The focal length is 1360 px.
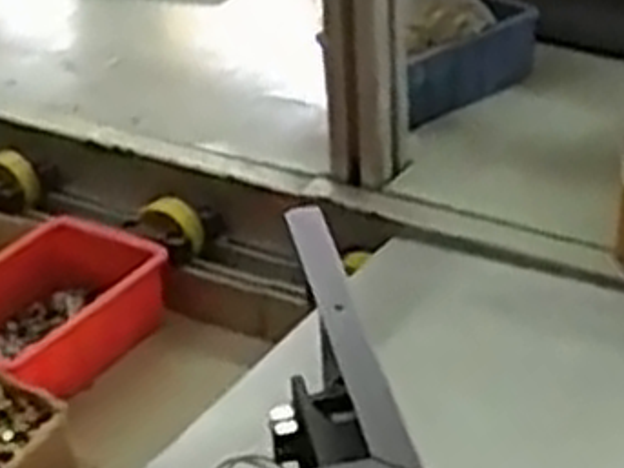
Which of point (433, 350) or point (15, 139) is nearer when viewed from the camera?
point (433, 350)

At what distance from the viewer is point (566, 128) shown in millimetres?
901

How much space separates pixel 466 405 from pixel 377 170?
231mm

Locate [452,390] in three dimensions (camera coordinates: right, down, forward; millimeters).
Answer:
(71, 79, 684)

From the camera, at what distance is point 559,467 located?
639 mm

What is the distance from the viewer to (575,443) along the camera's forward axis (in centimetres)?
65.0

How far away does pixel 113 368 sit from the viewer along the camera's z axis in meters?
0.870

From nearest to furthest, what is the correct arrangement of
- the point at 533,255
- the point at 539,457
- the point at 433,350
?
the point at 539,457 < the point at 433,350 < the point at 533,255

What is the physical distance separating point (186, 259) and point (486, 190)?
19.9 centimetres

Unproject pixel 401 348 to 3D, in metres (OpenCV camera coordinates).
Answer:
(0.047, 0.061, 0.719)

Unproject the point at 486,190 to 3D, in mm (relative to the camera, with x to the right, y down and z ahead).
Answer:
(110, -27, 851)

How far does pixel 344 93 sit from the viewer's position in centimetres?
86.1

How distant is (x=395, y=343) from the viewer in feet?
2.375

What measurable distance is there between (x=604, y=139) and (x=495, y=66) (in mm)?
115

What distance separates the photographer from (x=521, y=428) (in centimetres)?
66.0

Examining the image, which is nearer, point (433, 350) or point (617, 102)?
point (433, 350)

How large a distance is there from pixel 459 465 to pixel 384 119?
287 millimetres

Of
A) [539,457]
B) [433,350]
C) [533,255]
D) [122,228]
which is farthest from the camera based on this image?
[122,228]

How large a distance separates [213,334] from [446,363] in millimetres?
213

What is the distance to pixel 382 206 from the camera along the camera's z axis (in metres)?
0.849

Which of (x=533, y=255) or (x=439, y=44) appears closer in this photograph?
(x=533, y=255)

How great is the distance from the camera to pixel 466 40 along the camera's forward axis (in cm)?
91.5

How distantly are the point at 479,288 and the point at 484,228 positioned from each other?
0.061 m
